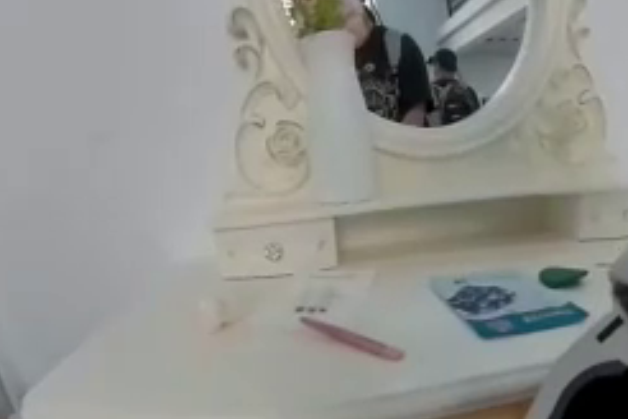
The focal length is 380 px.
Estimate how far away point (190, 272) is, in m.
0.615
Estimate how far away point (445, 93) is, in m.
0.595
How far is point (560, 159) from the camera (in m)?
0.585
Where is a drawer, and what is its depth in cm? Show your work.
Pixel: (261, 251)
Edges: (217, 256), (334, 244)
Size in the image = √((334 − 217)² + (256 − 244)²) = 118 px
Physical size ≈ 16.8 cm
Distance = focal length × physical size ÷ size in the image = 380 × 16.8 ÷ 118 = 54.1 cm
